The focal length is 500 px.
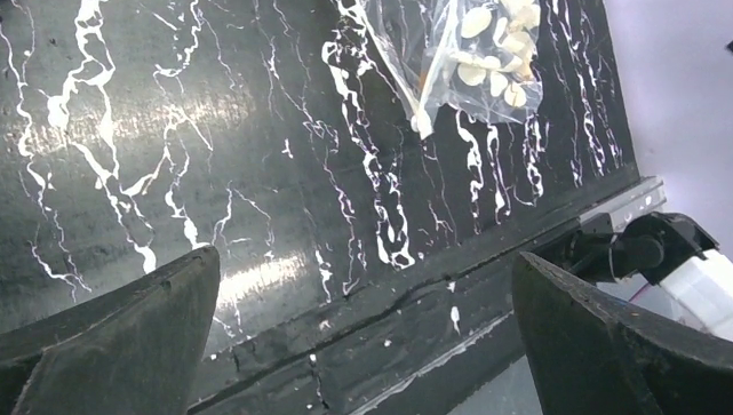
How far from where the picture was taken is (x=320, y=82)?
424mm

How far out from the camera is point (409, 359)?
0.468 meters

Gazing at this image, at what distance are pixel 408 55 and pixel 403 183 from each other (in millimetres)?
128

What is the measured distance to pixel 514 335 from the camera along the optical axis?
558 millimetres

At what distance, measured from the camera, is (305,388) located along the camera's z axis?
40.2 centimetres

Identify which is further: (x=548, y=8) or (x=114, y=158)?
(x=548, y=8)

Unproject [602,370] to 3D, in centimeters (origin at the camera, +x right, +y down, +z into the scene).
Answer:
(4.3, 3.0, 9.0)

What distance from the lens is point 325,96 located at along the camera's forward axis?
0.425 meters

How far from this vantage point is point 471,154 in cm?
53.5

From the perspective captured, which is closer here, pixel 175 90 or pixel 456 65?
pixel 175 90

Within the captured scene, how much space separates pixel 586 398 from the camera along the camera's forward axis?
0.097 m

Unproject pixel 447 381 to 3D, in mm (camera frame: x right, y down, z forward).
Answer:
(80, 172, 492)

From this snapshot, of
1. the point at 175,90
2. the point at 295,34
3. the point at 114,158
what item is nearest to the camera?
the point at 114,158

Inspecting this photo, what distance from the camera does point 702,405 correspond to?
6.3cm

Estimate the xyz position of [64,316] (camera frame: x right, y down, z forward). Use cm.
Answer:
(-5.4, 2.0, 8.9)

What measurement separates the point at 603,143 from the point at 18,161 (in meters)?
0.696

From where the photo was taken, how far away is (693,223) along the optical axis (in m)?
0.546

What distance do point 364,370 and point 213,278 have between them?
0.321m

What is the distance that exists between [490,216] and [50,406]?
20.09 inches

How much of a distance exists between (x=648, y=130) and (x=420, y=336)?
57.6 centimetres

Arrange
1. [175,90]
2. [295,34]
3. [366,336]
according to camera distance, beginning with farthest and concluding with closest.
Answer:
[366,336], [295,34], [175,90]

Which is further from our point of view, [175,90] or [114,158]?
[175,90]

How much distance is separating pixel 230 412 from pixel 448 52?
0.324m
